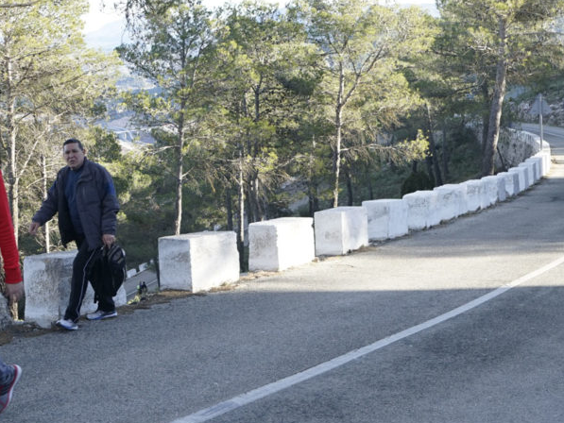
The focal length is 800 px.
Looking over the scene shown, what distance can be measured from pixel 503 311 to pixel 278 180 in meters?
28.9

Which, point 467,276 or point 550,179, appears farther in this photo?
point 550,179

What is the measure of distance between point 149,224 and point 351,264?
41.7 m

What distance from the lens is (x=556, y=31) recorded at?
32.4 meters

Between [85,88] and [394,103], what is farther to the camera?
[394,103]

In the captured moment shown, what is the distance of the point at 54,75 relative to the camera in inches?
970

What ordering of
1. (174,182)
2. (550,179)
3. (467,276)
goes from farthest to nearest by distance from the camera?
1. (174,182)
2. (550,179)
3. (467,276)

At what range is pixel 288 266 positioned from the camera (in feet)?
38.4

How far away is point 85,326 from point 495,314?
13.3 ft

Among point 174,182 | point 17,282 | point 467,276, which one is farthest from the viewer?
point 174,182

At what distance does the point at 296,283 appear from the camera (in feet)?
33.8

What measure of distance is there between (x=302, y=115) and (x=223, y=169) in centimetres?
640

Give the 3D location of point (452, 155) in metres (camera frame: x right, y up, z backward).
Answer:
(13.29, 4.43, -63.65)

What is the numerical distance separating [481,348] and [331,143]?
107 feet

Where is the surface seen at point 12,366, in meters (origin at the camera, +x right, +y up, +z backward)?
(-1.72, -0.99, -5.05)

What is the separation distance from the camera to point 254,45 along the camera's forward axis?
112 ft

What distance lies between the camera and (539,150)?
119ft

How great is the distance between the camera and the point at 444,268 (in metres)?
11.4

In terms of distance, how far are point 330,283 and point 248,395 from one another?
488 cm

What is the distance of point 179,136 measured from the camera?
3188 cm

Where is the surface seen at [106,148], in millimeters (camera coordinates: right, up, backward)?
(-6691, 2391, -30073)

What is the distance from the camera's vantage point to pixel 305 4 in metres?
34.0
